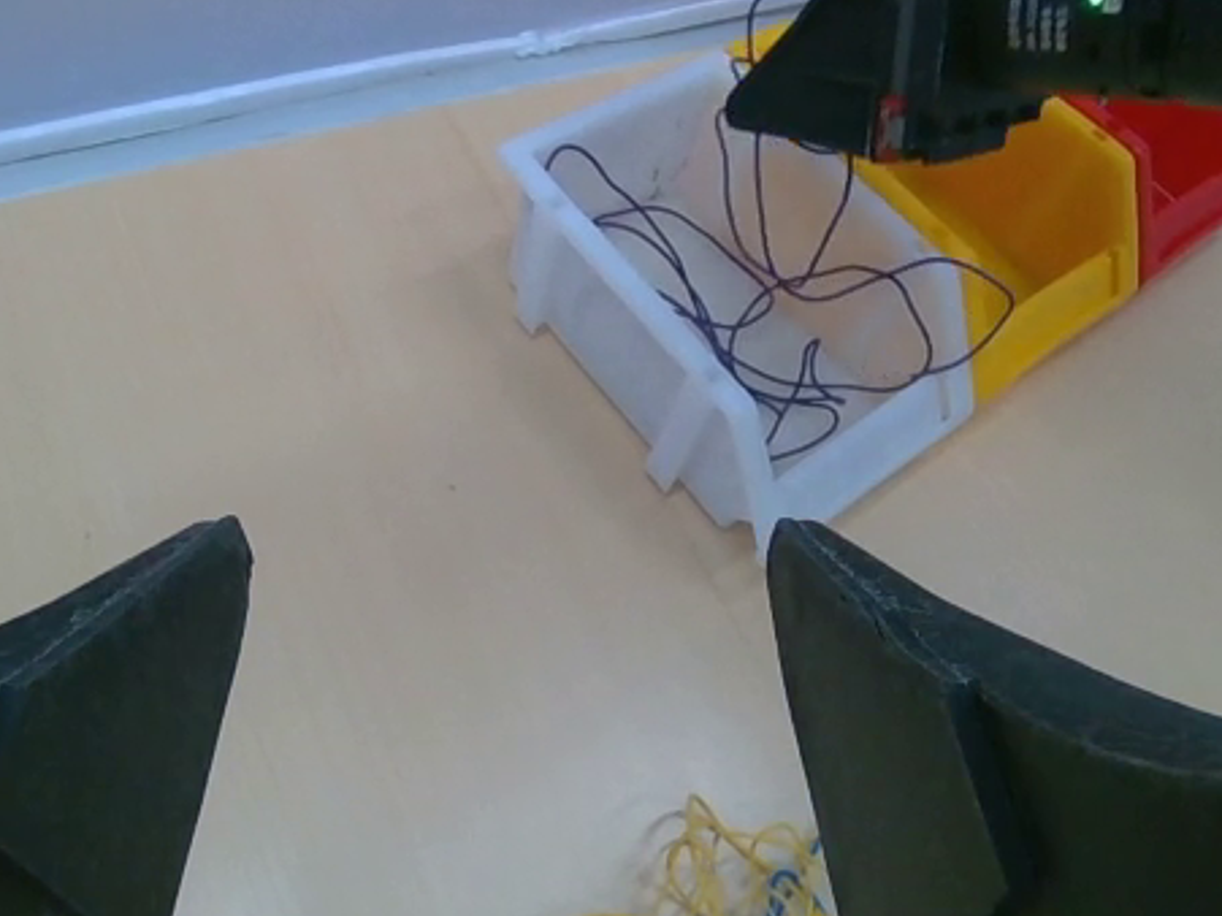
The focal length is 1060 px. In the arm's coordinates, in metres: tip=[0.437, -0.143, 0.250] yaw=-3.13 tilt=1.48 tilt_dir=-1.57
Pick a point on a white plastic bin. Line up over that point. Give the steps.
White plastic bin: pixel (589, 280)
Going straight down, the gripper lands at: (433, 874)
Offset right in the image ~ 0.044 m
Offset up in the image ~ 0.199 m
Image right, in the arm's axes = (cos(yaw), sin(yaw)) = (cos(-3.13), sin(-3.13)) = (-1.000, -0.012)
Image up, in the arm's axes = (-sin(yaw), cos(yaw)) = (0.012, -1.000)
Move = offset right * image right + offset up * image up = 0.044 * (-1.000, -0.012) + 0.199 * (0.012, -1.000) = (-0.042, -0.200) m
Target = tip + move = (0.437, -0.143) + (-0.042, -0.200) = (0.395, -0.343) m
Distance to move = sqrt((-0.042)**2 + (-0.200)**2) = 0.204 m
Lined up to begin with (within 0.02 m)? 0.204 >= 0.02, so no
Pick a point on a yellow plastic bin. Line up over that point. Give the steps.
Yellow plastic bin: pixel (1036, 212)
Going straight down, the gripper lands at: (433, 874)
Offset right in the image ~ 0.261 m
Offset up in the image ~ 0.285 m
Image right, in the arm's axes = (cos(yaw), sin(yaw)) = (cos(-3.13), sin(-3.13)) = (-1.000, -0.012)
Image up, in the arm's axes = (-sin(yaw), cos(yaw)) = (0.012, -1.000)
Move = offset right * image right + offset up * image up = 0.261 * (-1.000, -0.012) + 0.285 * (0.012, -1.000) = (-0.258, -0.288) m
Target = tip + move = (0.437, -0.143) + (-0.258, -0.288) = (0.179, -0.431) m
Distance to move = sqrt((-0.258)**2 + (-0.288)**2) = 0.387 m
Lined up to begin with (within 0.02 m)? 0.387 >= 0.02, so no
